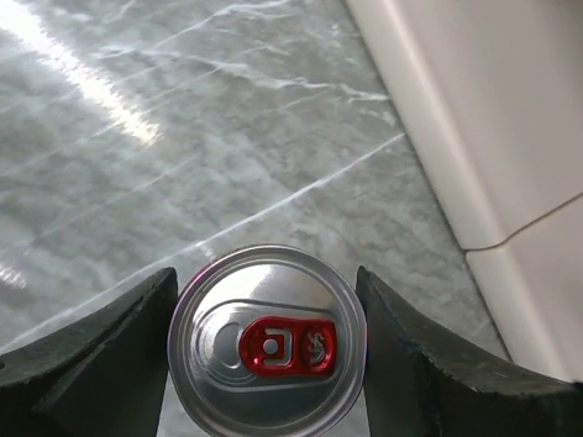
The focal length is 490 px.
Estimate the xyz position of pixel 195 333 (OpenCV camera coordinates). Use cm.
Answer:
(-2.4, 2.9, 12.2)

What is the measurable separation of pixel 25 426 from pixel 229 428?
67 millimetres

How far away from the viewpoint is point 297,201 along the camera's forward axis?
0.883 feet

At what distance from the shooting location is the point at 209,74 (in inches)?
10.24

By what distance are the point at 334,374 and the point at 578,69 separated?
0.840 ft

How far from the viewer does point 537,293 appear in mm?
273

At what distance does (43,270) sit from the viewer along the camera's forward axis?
9.42 inches

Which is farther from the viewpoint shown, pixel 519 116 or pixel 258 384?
pixel 519 116

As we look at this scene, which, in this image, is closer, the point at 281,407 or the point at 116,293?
the point at 281,407

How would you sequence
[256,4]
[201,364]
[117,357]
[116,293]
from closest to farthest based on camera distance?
1. [117,357]
2. [201,364]
3. [116,293]
4. [256,4]

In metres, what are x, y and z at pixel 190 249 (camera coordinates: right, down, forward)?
(-0.053, 0.017, 0.256)

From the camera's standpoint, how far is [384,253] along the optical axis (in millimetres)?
280

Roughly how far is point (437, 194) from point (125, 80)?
182 mm

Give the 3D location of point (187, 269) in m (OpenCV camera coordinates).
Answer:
(-0.055, 0.027, 0.255)

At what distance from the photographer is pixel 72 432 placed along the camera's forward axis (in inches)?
2.96

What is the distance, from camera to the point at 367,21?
0.876 ft

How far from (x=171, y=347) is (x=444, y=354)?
6.9 cm

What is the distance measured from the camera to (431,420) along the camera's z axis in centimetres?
7.1

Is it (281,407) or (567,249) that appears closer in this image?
(281,407)

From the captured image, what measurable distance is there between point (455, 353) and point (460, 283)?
219 millimetres

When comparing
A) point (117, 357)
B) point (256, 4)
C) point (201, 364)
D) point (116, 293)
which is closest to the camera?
point (117, 357)

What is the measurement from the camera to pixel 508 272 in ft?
0.883

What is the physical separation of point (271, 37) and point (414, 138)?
0.098 m
